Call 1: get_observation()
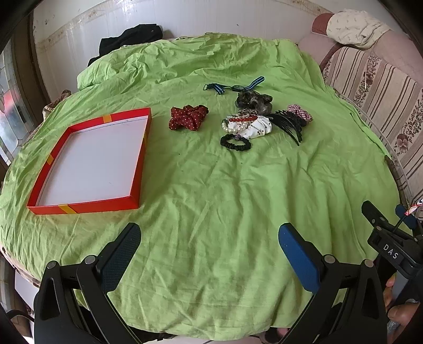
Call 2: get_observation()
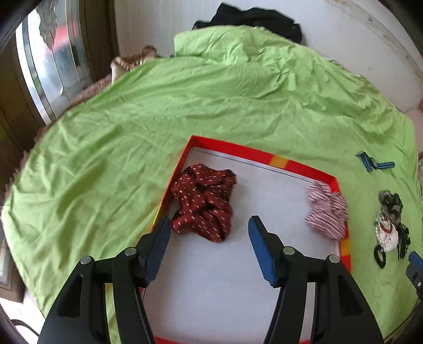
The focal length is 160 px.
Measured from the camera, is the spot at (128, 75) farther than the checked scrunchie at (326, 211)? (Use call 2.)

yes

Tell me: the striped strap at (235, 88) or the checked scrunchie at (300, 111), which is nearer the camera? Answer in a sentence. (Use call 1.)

The checked scrunchie sits closer.

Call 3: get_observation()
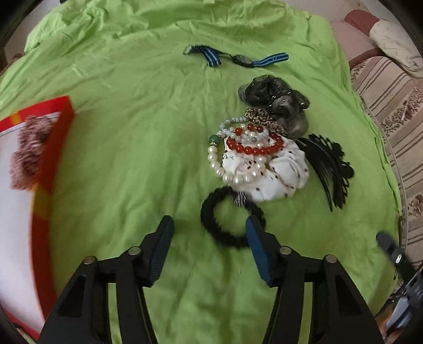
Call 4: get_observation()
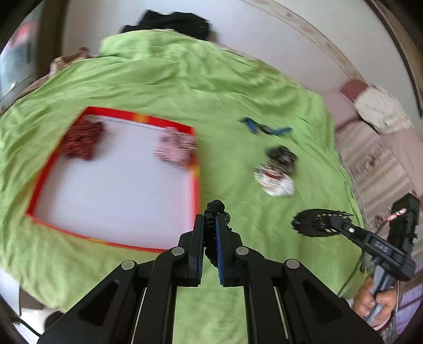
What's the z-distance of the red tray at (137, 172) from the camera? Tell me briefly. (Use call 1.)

Around 226 mm.

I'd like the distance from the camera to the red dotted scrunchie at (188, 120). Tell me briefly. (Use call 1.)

Approximately 305 mm.

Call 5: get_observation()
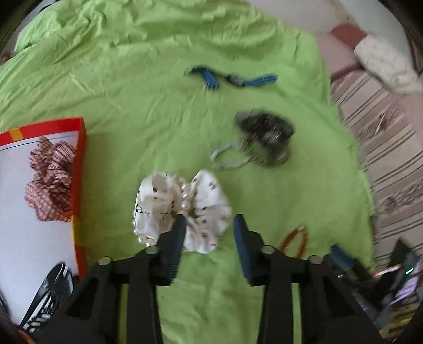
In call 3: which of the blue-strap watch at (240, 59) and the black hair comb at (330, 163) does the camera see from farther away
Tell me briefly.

The blue-strap watch, by depth.

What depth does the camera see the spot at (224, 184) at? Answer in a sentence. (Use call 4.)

The depth is 322 mm.

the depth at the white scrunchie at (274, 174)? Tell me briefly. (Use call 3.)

Estimated at 143 mm.

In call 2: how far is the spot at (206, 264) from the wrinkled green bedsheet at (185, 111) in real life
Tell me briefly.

roughly 270 mm

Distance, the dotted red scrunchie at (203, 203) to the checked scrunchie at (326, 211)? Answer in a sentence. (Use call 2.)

The distance is about 174 mm.

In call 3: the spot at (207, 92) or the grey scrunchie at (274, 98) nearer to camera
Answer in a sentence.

I'd say the grey scrunchie at (274, 98).

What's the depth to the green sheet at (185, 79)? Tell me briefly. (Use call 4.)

503 mm, roughly.

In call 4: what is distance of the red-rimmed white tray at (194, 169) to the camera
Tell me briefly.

Estimated at 280 mm.

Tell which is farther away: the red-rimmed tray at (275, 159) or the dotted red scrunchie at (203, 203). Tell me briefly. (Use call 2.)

Farther: the red-rimmed tray

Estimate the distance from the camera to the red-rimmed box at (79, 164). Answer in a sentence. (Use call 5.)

It's roughly 128 mm from the lens.

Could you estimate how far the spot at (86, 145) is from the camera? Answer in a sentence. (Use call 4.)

The camera is 213 mm from the spot at (86, 145).

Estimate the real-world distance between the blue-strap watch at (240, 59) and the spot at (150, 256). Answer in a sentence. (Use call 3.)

They're about 347 mm apart.

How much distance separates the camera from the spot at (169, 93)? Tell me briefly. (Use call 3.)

Looks like 174 mm.

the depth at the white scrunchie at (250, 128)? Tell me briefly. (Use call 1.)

About 314 mm from the camera.

